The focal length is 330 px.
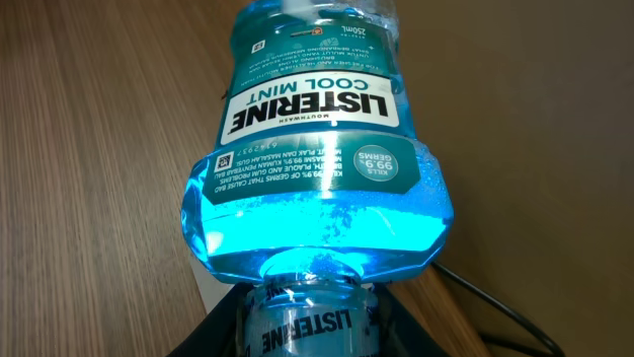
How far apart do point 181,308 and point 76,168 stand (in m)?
0.133

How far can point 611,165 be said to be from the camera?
15.8cm

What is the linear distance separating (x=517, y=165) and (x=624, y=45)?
7.4cm

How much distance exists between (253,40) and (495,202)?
186 millimetres

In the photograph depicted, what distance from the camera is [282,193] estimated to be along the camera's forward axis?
74 millimetres

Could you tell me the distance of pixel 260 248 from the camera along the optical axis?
0.245 feet

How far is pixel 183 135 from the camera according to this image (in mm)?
282

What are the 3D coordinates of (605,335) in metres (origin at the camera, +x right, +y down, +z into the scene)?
(0.152, 0.083, 0.174)

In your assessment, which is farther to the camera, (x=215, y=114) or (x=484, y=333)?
(x=215, y=114)

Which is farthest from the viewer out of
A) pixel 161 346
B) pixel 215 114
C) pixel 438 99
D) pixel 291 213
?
pixel 215 114

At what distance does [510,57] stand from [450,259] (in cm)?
14.8

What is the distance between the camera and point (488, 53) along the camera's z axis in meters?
0.199

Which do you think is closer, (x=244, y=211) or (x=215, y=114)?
(x=244, y=211)

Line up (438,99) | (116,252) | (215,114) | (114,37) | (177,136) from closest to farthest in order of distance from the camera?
1. (116,252)
2. (438,99)
3. (177,136)
4. (215,114)
5. (114,37)

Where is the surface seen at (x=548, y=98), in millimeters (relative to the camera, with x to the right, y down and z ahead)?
(123, -42, 175)

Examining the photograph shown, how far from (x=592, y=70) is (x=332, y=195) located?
0.163m

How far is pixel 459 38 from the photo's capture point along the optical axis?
213 millimetres

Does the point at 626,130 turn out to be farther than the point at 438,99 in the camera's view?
No

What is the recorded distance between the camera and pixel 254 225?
0.075 metres

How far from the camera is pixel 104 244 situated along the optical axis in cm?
21.0

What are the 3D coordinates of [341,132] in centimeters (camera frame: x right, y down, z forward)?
(0.6, -1.1, 8.0)

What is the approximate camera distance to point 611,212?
0.161 meters
